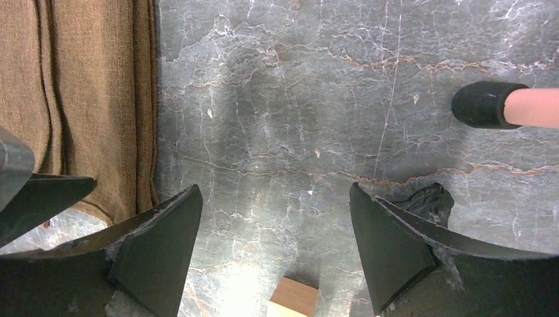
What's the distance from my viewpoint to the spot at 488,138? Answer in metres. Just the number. 0.134
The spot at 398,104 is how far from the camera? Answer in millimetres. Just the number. 144
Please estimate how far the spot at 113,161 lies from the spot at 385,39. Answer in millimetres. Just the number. 186
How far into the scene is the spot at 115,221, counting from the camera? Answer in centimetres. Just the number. 20.9
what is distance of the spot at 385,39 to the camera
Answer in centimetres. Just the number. 13.9
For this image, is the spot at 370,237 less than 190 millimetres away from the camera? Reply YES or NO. YES
